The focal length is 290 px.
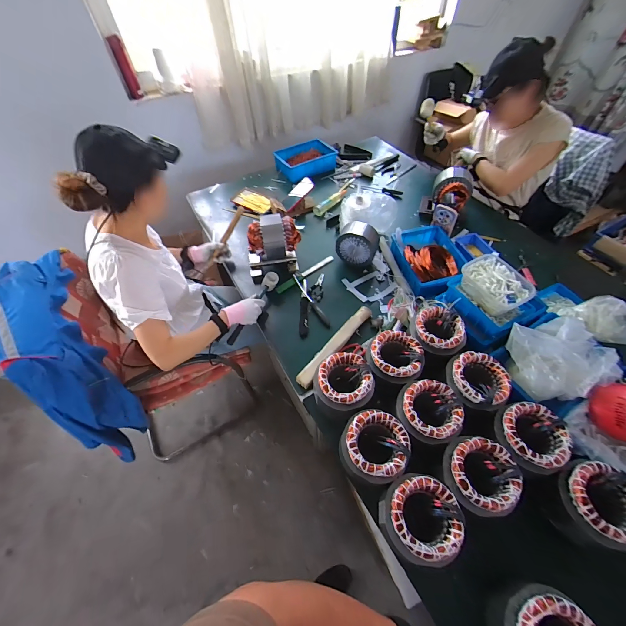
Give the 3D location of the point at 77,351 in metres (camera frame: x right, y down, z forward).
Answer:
(-0.722, 0.118, 0.893)

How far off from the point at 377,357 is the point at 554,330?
522 millimetres

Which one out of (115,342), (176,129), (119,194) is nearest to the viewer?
(119,194)

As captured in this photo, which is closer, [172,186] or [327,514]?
[327,514]

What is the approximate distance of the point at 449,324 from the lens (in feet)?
2.664

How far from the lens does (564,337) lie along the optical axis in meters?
0.746

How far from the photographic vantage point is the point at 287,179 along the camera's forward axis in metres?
1.496

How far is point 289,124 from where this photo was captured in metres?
1.969

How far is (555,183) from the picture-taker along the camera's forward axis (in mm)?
1624

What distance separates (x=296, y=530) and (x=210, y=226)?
1439 millimetres

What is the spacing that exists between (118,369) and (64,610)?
3.324 feet

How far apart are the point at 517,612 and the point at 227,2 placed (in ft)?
7.509

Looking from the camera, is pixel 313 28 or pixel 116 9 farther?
pixel 313 28

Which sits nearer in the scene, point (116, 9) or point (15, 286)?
point (15, 286)

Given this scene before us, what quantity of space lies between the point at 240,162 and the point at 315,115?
621 millimetres

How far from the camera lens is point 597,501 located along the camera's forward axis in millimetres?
569

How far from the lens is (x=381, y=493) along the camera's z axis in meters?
0.621

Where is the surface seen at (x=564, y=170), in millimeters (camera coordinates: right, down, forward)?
(1399, -790, 1591)

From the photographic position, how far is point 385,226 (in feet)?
3.845

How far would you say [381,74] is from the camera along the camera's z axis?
195.9cm

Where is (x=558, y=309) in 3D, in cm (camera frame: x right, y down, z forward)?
(81.5, -0.9, 94.0)

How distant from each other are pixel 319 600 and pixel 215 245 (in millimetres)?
1062

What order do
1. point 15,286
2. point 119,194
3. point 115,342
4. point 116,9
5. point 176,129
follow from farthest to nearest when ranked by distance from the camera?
point 176,129, point 116,9, point 115,342, point 15,286, point 119,194
